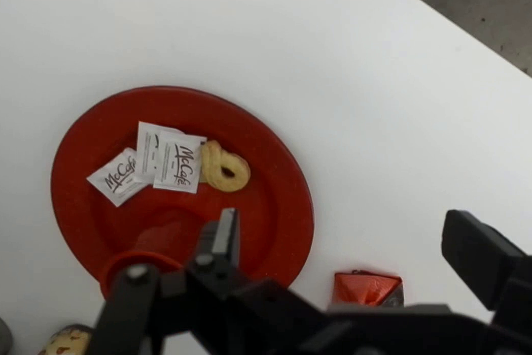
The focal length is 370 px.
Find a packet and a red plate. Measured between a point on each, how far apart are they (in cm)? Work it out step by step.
Packet: at (112, 179), depth ≈ 37.3 cm
Red plate: at (154, 224), depth ≈ 38.2 cm
Gap in the image plane ≈ 6.1 cm
Depth gap = 38.2 - 37.3 = 0.9 cm
Distance = √(gap in the image plane² + depth gap²) = √(6.1² + 0.9²) = 6.2 cm
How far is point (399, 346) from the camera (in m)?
0.085
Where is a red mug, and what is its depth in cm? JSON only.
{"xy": [132, 257], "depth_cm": 31.6}
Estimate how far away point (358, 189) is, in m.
0.354
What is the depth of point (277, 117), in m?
0.336
